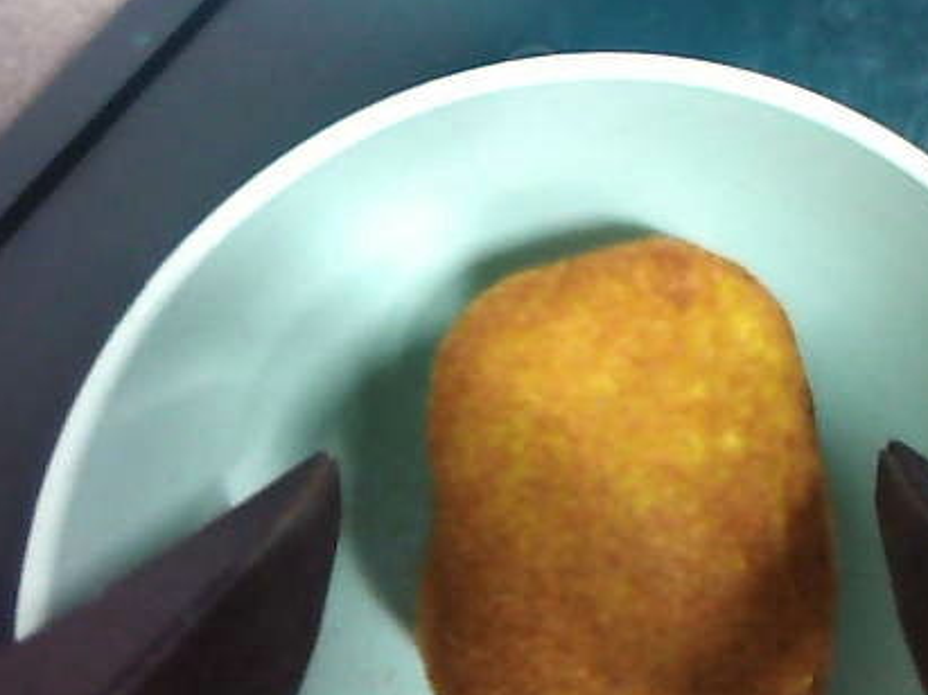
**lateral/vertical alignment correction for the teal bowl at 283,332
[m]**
left 0.043, up 0.013

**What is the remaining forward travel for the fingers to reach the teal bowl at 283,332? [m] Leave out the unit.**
0.014

